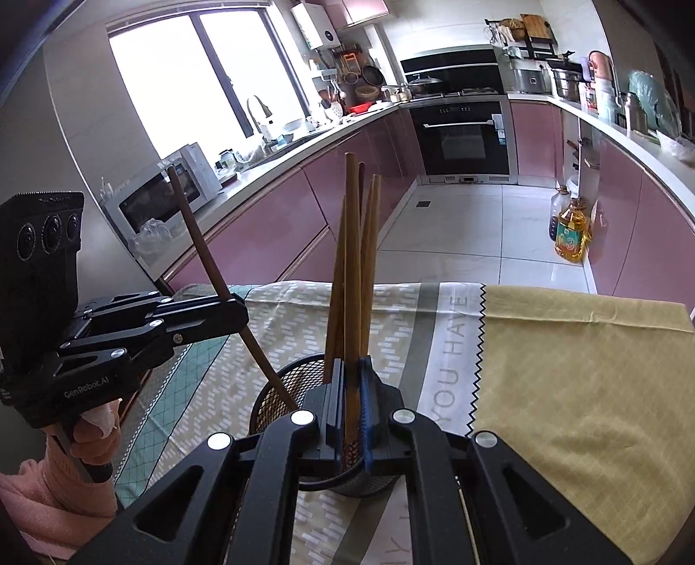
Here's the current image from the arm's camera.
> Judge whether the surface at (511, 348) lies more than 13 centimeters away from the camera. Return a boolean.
True
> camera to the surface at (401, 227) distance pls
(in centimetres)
180.2
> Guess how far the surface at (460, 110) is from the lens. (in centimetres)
150.4
